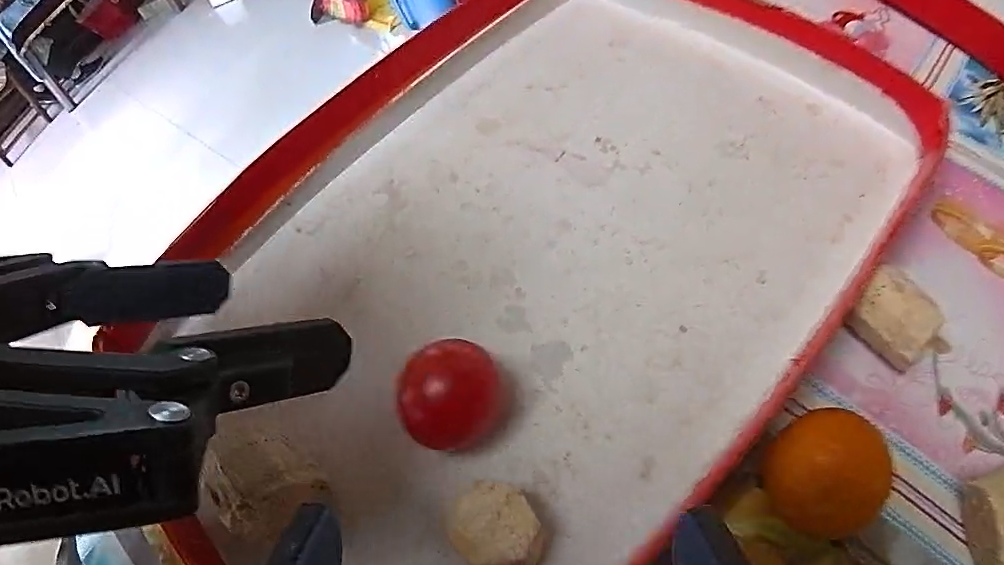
> Would choosing the beige cylindrical chunk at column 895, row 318 be an error if the request was for whichever of the beige cylindrical chunk and the tomato at column 450, row 390 is further left in the image?
yes
> To stack the tomato at column 450, row 390 on top of the beige cylindrical chunk, which way across the picture must the tomato at column 450, row 390 be moved, left or right?
right
